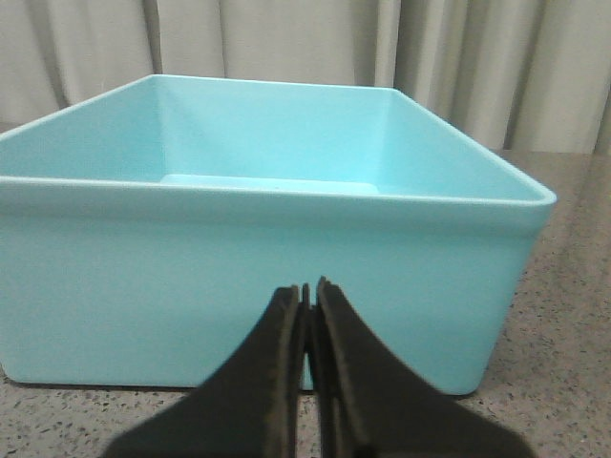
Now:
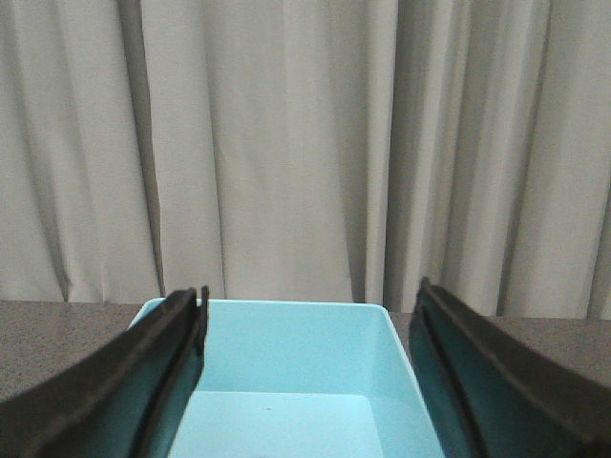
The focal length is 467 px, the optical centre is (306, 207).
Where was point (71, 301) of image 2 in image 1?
hidden
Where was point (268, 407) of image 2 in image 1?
[275, 187]
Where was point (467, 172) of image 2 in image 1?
out of view
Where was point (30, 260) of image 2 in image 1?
[26, 75]
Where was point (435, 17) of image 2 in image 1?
out of view
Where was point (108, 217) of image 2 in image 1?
[104, 26]
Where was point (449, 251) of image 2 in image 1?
[460, 83]
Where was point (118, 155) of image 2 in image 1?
out of view
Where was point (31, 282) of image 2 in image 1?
[30, 101]
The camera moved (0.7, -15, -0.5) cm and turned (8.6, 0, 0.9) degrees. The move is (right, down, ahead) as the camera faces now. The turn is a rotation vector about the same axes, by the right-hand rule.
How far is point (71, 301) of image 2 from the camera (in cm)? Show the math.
Match in image 1: hidden, so can't triangulate
Estimated depth ≈ 69.0 cm
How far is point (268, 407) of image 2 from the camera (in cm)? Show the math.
Match in image 1: (275, 187)
Lens distortion: small
With the camera's turn undone = (275, 187) rotated by (-8.6, 0, -0.9) degrees = (275, 258)
Shift in y = 258 − 407 = -149 px
Pixels from centre = 258 − 207 = 51 px
Depth = (focal length × move down − pixels from centre × move ahead) ÷ shift = (467 × (-15) − 51 × (-0.5)) ÷ (-149) = (-7005 − (-25.5)) ÷ (-149) = -6979.5 ÷ (-149) = 46.8 cm
